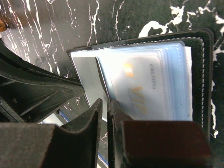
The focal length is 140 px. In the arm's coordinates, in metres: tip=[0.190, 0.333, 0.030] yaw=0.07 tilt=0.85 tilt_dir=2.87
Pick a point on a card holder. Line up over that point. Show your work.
Card holder: pixel (206, 80)
Where the gripper would land: (108, 98)
Offset right in the picture ~ 0.076 m
Offset up in the picture ~ 0.058 m
Picture right, in the arm's axes = (cos(yaw), sin(yaw)) = (cos(0.07), sin(0.07)) = (0.998, 0.070)
Picture up, in the arm's axes = (-sin(yaw), cos(yaw)) = (-0.070, 0.998)
Move = offset right * picture right + offset up * picture up = 0.076 * (0.998, 0.070) + 0.058 * (-0.070, 0.998) = (0.072, 0.063) m
New position = tip + move = (0.190, 0.333) + (0.072, 0.063) = (0.262, 0.396) m
Length of the move = sqrt(0.072**2 + 0.063**2) = 0.096 m
Lined up before moving (within 0.02 m)? 0.096 >= 0.02, so no
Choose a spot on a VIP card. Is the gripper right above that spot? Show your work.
VIP card: pixel (139, 91)
Where the gripper would land: (108, 98)
Offset right in the picture ~ 0.039 m
Offset up in the picture ~ 0.033 m
Picture right, in the arm's axes = (cos(yaw), sin(yaw)) = (cos(0.07), sin(0.07)) = (0.998, 0.070)
Picture up, in the arm's axes = (-sin(yaw), cos(yaw)) = (-0.070, 0.998)
Move = offset right * picture right + offset up * picture up = 0.039 * (0.998, 0.070) + 0.033 * (-0.070, 0.998) = (0.037, 0.036) m
New position = tip + move = (0.190, 0.333) + (0.037, 0.036) = (0.227, 0.369) m
Length of the move = sqrt(0.037**2 + 0.036**2) = 0.052 m
Lined up (within 0.02 m)? 0.052 >= 0.02, so no
